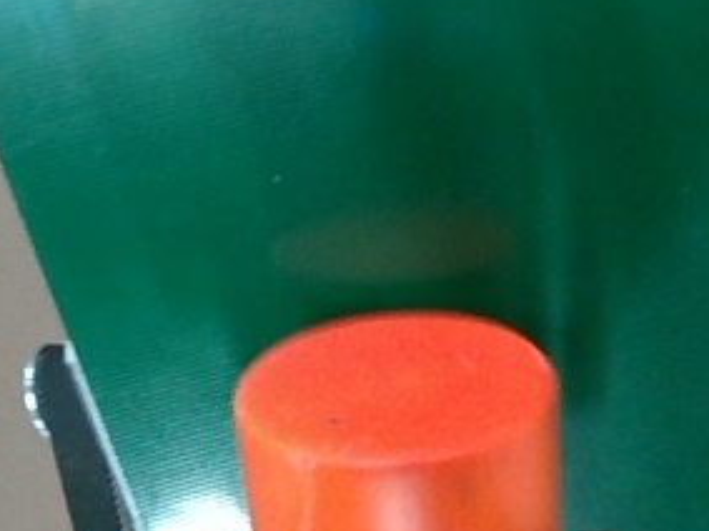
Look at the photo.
camera to pixel 53,111 distance pls
(A) 0.10 metres
(B) 0.42 metres
(C) 0.16 metres
(D) 0.26 metres
Answer:
C
Could you work out the distance between the orange cylinder at 402,459 and pixel 53,111?
(A) 0.04 metres
(B) 0.08 metres
Answer:
B
depth from camera for the orange cylinder at 402,459
(A) 0.07 metres
(B) 0.04 metres
(C) 0.02 metres
(D) 0.12 metres
Answer:
D
Camera-wise, pixel 58,449 or pixel 189,472, which is closer?
(A) pixel 189,472
(B) pixel 58,449
Answer:
A
So which is further, pixel 226,334 or pixel 349,369?
(A) pixel 349,369
(B) pixel 226,334
Answer:
B
Tell me how far into the scene pixel 677,224 sits, measured from the camera.
(A) 0.08 metres
(B) 0.16 metres
(C) 0.04 metres
(D) 0.33 metres
Answer:
B
What's the z-distance of pixel 96,134 from the camera?
(A) 0.63 metres
(B) 0.40 metres
(C) 0.25 metres
(D) 0.16 metres
Answer:
D
Tell me how far it is between pixel 226,334 and pixel 349,369. A rough figure will do.
Answer:
0.03 metres
